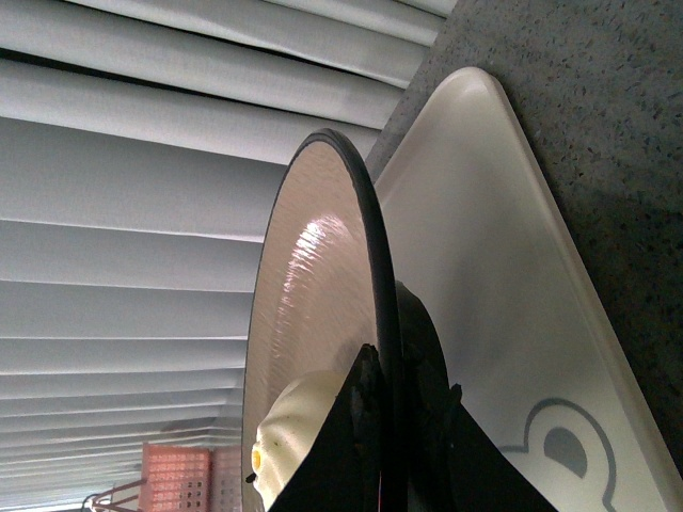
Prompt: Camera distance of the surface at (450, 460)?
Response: around 62 millimeters

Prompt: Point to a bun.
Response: (288, 427)

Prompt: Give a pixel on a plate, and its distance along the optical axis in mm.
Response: (308, 276), 208 millimeters

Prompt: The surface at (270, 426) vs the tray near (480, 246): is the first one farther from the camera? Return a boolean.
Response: false

